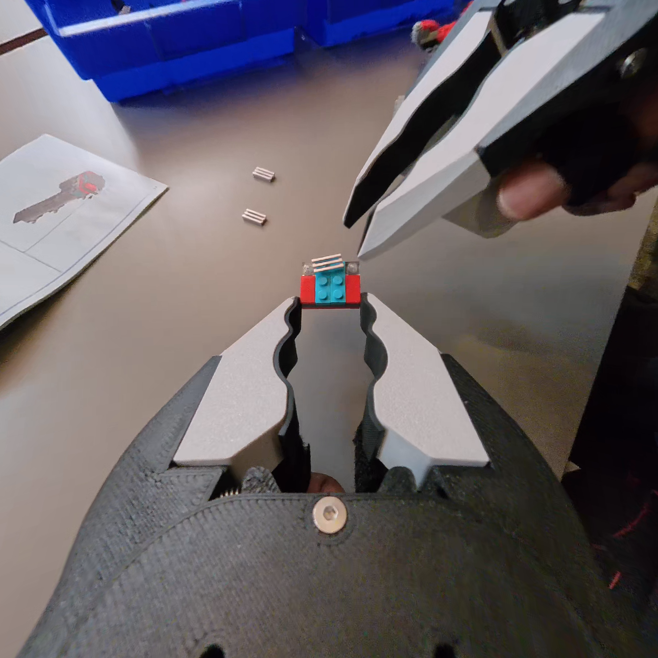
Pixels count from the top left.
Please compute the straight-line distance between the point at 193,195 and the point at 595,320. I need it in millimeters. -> 297 millimeters
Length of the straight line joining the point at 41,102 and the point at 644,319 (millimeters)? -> 567 millimeters
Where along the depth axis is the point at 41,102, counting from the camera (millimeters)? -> 247 millimeters
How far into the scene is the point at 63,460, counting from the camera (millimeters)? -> 140 millimeters
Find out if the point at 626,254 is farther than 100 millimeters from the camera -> yes
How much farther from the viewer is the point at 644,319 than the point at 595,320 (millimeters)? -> 59 millimeters
